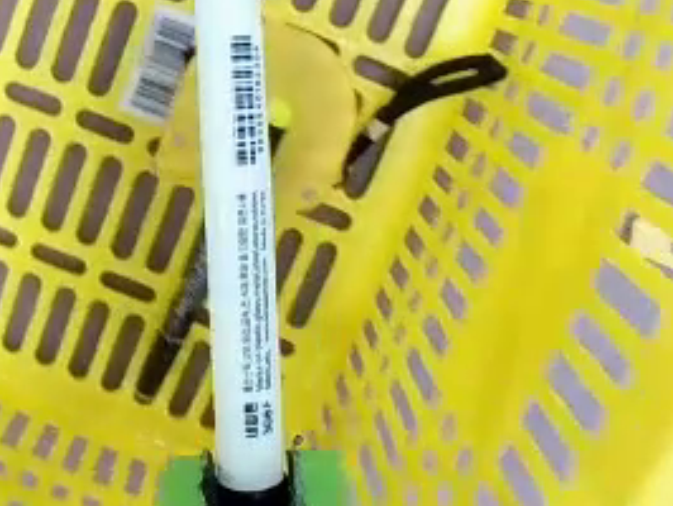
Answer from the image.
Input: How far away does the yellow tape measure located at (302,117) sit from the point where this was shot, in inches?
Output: 11.5 in
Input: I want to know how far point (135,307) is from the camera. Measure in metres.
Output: 0.333 m
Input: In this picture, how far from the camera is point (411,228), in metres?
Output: 0.314 m
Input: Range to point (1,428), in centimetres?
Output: 31.6 cm
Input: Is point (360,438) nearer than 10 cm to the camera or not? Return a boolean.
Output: false
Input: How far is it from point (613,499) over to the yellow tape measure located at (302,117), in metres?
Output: 0.167 m
